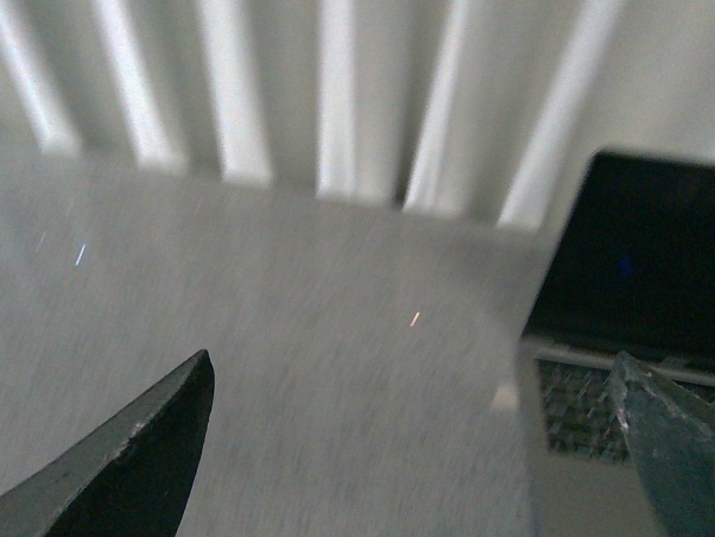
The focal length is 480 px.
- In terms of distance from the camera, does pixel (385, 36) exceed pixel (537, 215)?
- no
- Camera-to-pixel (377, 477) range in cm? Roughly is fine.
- 35 cm
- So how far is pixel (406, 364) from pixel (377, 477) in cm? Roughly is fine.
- 11 cm
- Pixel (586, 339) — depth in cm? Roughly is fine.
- 46 cm
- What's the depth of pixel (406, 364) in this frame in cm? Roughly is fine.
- 44 cm
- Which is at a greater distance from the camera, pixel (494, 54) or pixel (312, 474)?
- pixel (494, 54)
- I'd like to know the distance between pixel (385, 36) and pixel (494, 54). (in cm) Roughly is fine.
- 12 cm
